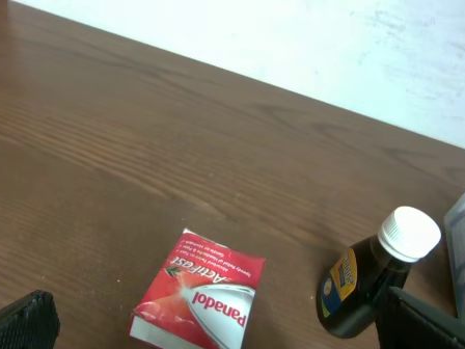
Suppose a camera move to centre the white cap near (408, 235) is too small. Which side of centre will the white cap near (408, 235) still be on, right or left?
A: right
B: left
A
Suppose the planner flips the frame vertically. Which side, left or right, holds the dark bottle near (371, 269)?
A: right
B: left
A
